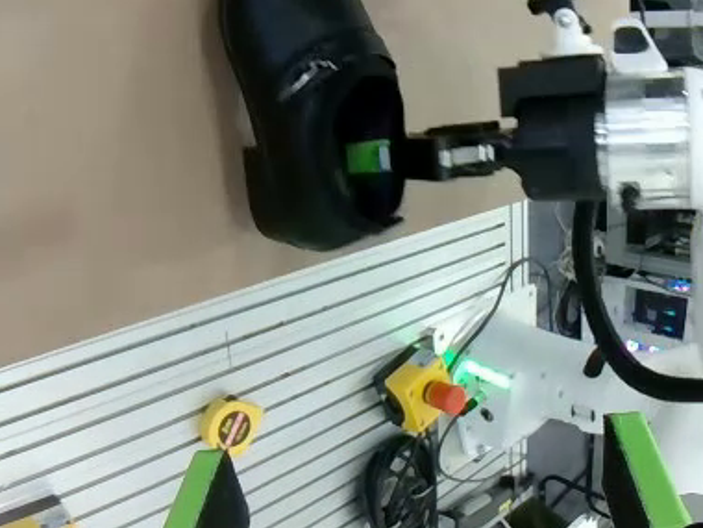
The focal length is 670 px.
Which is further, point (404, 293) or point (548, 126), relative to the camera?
point (404, 293)

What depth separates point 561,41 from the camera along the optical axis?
1.276 ft

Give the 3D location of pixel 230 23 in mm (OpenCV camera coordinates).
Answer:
(-85, -164, 437)

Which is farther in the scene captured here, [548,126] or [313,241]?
[313,241]

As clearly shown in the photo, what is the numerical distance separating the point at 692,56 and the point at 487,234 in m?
1.87

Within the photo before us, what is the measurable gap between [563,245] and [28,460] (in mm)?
2390

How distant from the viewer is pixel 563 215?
260.4 cm

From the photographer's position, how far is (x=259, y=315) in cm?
70.6

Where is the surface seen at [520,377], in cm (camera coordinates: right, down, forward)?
(22.4, 15.1, 86.9)

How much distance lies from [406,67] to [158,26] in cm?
24.4

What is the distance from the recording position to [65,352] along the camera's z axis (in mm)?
566

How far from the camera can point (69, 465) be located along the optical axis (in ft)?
1.91

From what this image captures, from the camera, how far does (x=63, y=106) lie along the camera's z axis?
15.61 inches

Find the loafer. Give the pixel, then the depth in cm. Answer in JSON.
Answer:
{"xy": [296, 26], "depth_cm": 41.8}

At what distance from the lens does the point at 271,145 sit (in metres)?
0.44

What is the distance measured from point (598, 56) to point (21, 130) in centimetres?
35.4

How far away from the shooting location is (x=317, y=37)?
41.5 centimetres

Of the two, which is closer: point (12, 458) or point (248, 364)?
point (12, 458)
